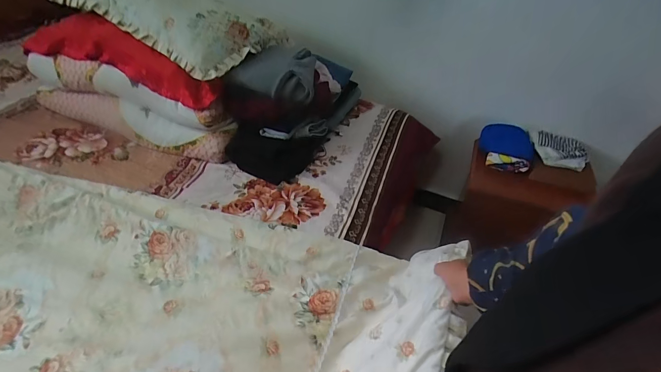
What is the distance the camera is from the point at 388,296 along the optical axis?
704 mm

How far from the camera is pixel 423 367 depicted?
0.494 meters

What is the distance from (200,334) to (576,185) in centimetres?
124.1

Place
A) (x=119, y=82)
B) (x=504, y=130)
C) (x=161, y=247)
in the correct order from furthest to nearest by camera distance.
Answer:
(x=504, y=130), (x=119, y=82), (x=161, y=247)

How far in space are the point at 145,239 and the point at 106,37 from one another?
2.055 ft

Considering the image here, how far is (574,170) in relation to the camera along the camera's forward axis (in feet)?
3.610

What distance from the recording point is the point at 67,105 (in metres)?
1.086

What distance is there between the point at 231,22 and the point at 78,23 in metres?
0.460

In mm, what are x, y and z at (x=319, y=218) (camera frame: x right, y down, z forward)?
(-29, 85, 880)

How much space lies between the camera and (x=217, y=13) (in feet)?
3.058

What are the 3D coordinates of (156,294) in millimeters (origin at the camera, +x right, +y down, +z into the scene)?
(-357, 222, 684)

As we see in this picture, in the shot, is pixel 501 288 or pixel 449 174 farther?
pixel 449 174

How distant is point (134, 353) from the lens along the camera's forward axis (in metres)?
0.610

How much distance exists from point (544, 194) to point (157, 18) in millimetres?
1330

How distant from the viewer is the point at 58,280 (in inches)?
26.79

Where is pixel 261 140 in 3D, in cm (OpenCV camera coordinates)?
(-20.8, -13.7, 100.1)

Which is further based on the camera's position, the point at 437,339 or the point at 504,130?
the point at 504,130

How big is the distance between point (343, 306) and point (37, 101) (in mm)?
1237

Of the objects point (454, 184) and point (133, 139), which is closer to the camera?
point (133, 139)

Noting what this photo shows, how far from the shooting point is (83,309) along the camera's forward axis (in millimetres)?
646

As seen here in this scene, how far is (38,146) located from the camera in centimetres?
103.0

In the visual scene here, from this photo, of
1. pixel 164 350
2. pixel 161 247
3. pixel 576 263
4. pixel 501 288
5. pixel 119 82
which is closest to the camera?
pixel 576 263

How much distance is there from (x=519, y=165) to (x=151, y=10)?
1.203 meters
